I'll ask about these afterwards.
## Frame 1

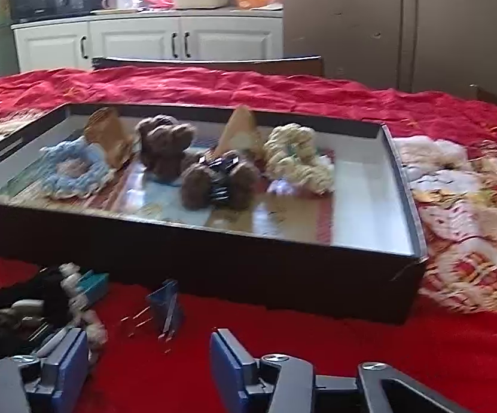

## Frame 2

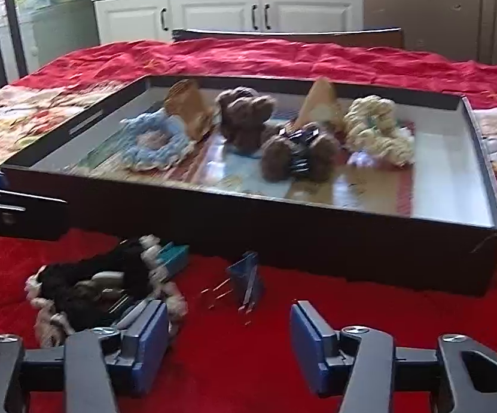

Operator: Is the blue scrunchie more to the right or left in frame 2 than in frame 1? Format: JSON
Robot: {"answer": "right"}
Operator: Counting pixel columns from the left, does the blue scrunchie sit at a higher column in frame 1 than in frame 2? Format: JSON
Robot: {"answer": "no"}
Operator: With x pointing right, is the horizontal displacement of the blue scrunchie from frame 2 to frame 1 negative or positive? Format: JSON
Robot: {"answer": "negative"}
